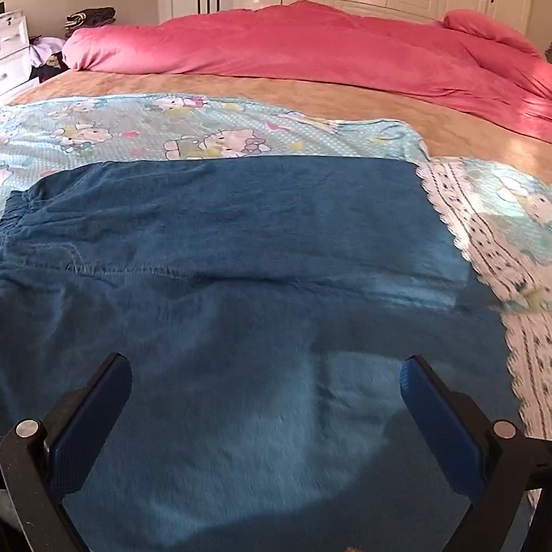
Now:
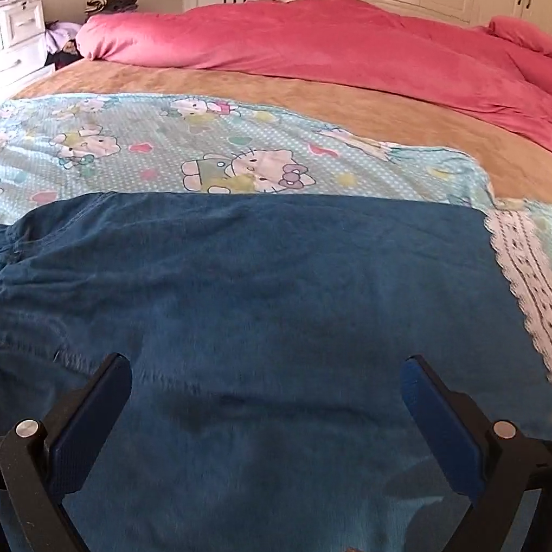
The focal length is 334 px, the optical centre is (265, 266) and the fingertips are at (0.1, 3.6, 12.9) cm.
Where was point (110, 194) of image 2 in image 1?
[108, 162]
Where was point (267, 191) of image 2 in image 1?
[231, 156]
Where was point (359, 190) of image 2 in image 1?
[306, 152]
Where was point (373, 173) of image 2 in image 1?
[320, 141]
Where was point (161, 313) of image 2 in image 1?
[149, 232]
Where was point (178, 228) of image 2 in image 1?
[162, 180]
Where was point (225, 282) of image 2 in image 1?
[197, 211]
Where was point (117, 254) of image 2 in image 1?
[116, 199]
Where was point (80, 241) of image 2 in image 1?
[86, 192]
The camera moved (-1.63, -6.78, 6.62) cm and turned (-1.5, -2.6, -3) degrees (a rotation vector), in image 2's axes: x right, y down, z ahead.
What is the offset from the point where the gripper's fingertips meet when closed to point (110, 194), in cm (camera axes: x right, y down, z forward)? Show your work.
In image 1: (108, 162)
Lens distortion: too large to triangulate
Depth ≈ 26.3 cm
Right of the camera ≈ -13.5 cm
Down from the camera ≈ -6.3 cm
Offset = (right, down, depth) - fingertips = (-13.5, -6.3, 26.3) - (0.1, 3.6, 12.9) = (-13.6, -9.9, 13.4) cm
Between the fingers? no
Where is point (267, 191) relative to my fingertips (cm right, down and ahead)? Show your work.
In image 1: (231, 156)
Lens distortion: too large to triangulate
Depth ≈ 30.2 cm
Right of the camera ≈ 0.2 cm
Down from the camera ≈ -7.0 cm
Offset = (right, down, depth) - fingertips = (0.2, -7.0, 30.2) - (0.1, 3.6, 12.9) = (0.1, -10.6, 17.3) cm
Between the fingers? no
